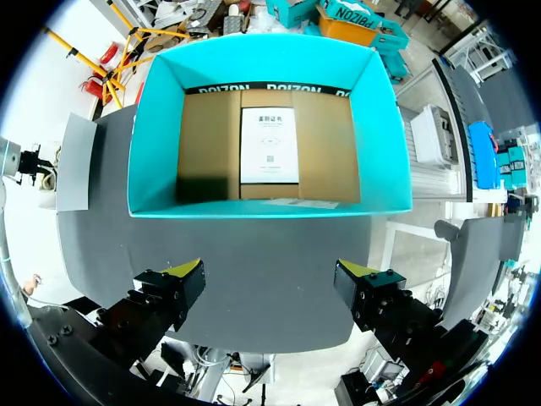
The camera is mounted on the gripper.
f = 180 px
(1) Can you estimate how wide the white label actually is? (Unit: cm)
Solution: approx. 11.2 cm
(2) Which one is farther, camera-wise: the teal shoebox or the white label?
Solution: the white label
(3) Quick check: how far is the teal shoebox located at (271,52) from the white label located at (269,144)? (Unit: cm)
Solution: approx. 18.5 cm
